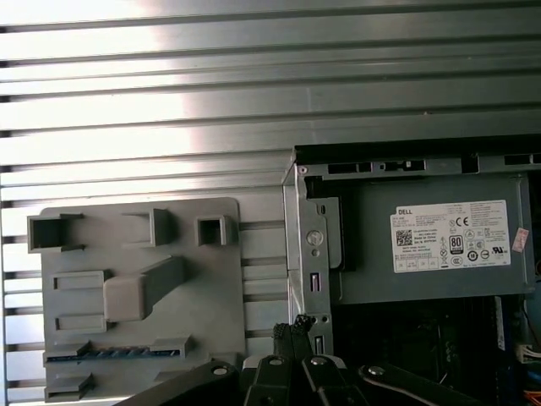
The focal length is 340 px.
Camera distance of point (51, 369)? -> About 0.360 m
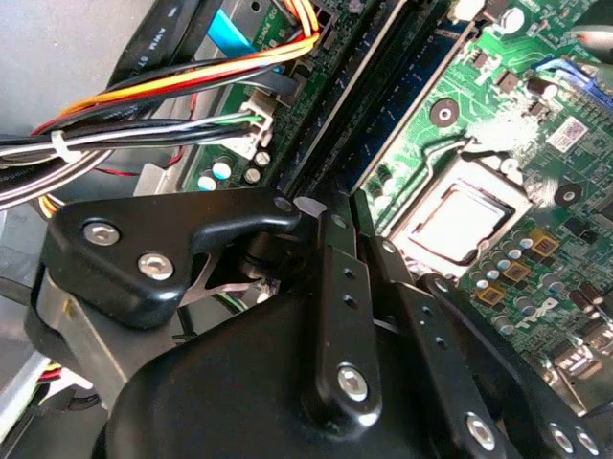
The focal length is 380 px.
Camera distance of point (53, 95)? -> About 0.167 m
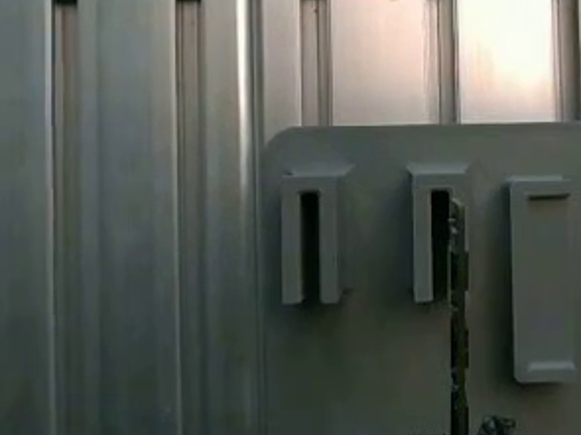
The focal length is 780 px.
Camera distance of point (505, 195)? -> About 0.230 m
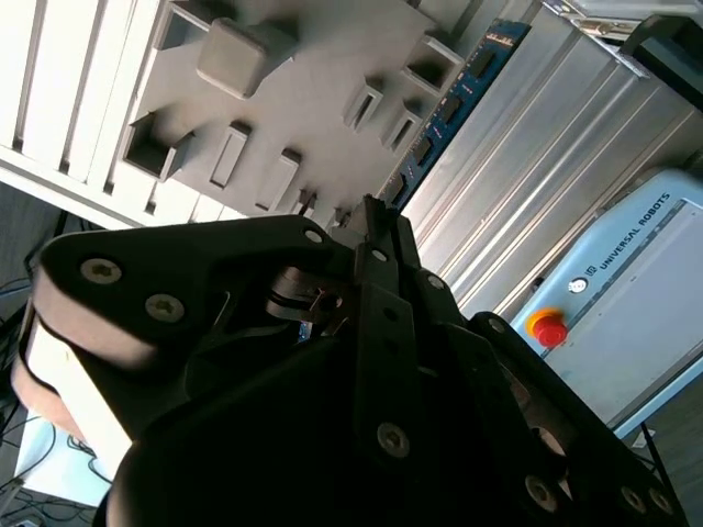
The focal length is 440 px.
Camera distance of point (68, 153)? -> About 0.381 m
